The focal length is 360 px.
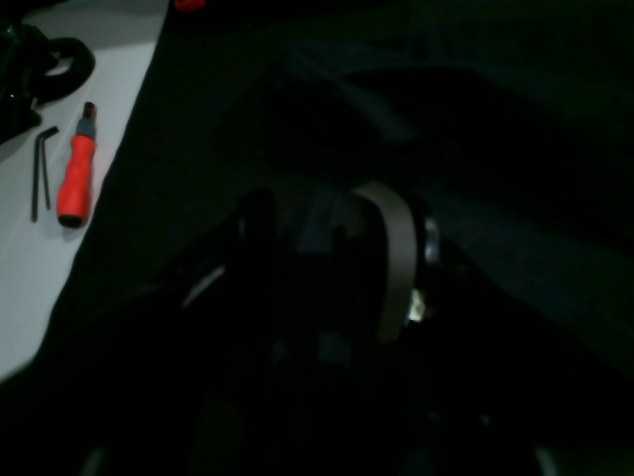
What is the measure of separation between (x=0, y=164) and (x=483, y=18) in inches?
16.15

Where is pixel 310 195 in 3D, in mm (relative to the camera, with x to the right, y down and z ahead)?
(-4, -25, 217)

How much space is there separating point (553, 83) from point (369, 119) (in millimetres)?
108

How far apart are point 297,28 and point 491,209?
0.717 feet

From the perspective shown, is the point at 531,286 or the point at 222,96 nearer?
the point at 531,286

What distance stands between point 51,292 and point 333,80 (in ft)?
0.77

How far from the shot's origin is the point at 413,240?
0.258 ft

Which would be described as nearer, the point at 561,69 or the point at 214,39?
the point at 561,69

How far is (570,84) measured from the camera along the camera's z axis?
0.20 m

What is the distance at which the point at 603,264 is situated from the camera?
0.539 feet

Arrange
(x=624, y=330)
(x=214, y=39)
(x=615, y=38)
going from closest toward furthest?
(x=624, y=330) → (x=615, y=38) → (x=214, y=39)

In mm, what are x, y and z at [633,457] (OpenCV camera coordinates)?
(38, 26, 40)

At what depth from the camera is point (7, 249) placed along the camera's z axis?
0.899 ft

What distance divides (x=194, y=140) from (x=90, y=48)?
0.20 meters

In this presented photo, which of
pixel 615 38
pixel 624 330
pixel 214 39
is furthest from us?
pixel 214 39

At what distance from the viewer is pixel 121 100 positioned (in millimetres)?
315

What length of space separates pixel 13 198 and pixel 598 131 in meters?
0.41

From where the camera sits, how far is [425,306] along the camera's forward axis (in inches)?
3.14

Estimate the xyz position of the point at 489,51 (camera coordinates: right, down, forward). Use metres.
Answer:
(0.116, -0.126, 0.238)

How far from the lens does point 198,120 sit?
10.92 inches

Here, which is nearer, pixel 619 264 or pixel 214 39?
pixel 619 264

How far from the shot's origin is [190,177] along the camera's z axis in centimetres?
25.4

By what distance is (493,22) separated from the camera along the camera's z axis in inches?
9.59
